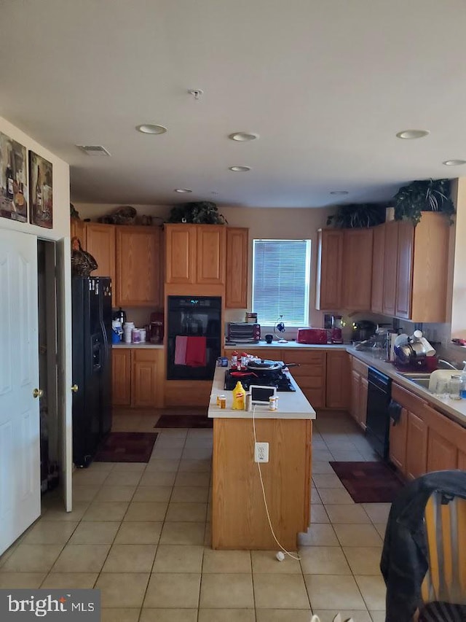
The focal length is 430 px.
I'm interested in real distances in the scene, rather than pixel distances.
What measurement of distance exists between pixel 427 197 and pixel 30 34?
3496 mm

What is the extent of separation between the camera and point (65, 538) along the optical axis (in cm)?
276

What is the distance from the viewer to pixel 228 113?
2.40m

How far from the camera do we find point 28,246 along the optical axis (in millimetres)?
2764

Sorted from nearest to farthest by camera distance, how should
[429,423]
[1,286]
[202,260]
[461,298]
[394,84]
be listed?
[394,84] → [1,286] → [429,423] → [461,298] → [202,260]

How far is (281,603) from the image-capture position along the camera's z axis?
2230 millimetres

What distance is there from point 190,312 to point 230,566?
3.20 metres

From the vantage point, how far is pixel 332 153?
10.4 feet

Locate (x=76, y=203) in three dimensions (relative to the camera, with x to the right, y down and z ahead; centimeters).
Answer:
(-206, -140, 567)

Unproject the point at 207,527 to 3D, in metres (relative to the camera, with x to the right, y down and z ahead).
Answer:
(-0.17, 1.46, 2.91)

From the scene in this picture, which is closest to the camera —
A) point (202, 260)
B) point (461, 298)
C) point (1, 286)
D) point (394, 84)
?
point (394, 84)

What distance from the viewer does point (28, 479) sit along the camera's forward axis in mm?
2811

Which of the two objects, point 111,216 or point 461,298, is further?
point 111,216

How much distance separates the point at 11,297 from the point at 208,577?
1978 mm

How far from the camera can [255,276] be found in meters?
5.91

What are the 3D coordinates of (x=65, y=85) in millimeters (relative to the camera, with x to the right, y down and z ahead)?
(-805, -1084, 2082)

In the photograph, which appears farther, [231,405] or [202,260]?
[202,260]

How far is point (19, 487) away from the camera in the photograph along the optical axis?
271 centimetres

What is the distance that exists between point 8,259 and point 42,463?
5.35 feet

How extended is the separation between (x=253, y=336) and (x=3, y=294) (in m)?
3.44

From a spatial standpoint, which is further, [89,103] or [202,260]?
[202,260]

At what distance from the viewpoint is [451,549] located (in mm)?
1610

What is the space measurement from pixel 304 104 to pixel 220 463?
6.87 ft
